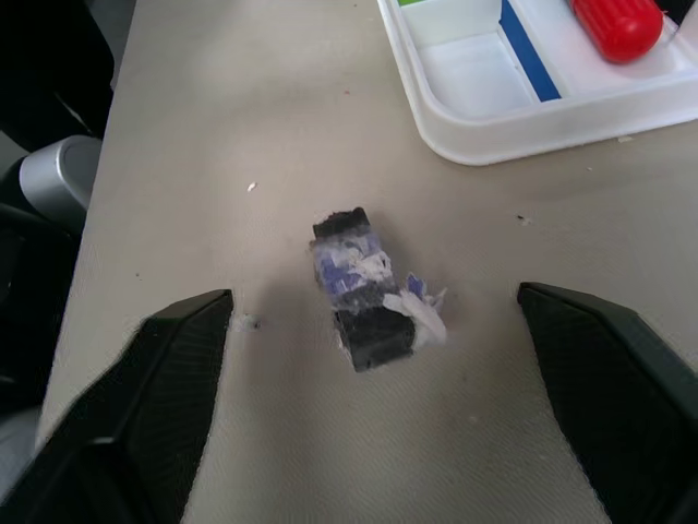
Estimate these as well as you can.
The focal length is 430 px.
- the spot at pixel (509, 202) vs the spot at pixel (181, 140) farther: The spot at pixel (181, 140).
- camera depth of the spot at pixel (97, 338): 12.4 cm.
- the spot at pixel (526, 463) camera depth: 8.9 cm.
- the spot at pixel (57, 210) distance from viewpoint: 36.0 cm.
- the spot at pixel (376, 151) z-depth: 14.5 cm.
- distance camera to the spot at pixel (180, 198): 14.8 cm.
- Distance (the spot at pixel (180, 198), the spot at pixel (181, 140)): 3.0 cm.
